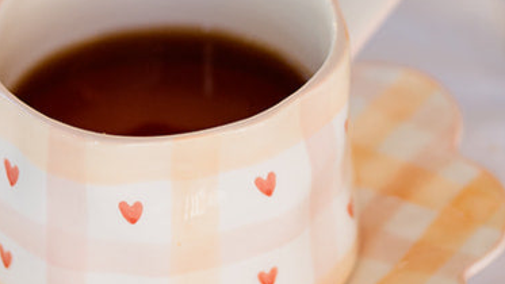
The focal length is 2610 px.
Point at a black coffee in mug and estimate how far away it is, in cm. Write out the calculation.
Pixel: (159, 81)
Edge pixels: (12, 89), (305, 76)
Apparent size = sqrt((305 - 12)**2 + (89 - 76)**2) = 293 px
Real size ~ 7.0 cm
Depth = focal length * real size / apparent size = 2610 * 7.0 / 293 = 62.4 cm
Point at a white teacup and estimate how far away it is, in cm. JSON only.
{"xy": [217, 185], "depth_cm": 56.5}
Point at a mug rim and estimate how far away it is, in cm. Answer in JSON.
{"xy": [175, 138], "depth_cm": 56.0}
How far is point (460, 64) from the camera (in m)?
0.712
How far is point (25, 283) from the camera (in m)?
0.586
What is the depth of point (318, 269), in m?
0.592
